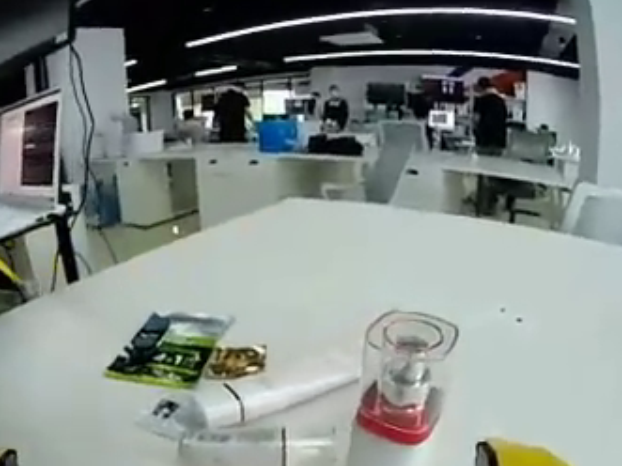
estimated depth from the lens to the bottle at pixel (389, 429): 0.16m
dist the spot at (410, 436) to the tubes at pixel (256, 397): 0.20m
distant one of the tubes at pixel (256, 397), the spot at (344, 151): The spot at (344, 151)
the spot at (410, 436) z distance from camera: 0.16m
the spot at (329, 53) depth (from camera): 5.56m
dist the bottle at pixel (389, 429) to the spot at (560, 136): 6.39m
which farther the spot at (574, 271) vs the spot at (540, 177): The spot at (540, 177)
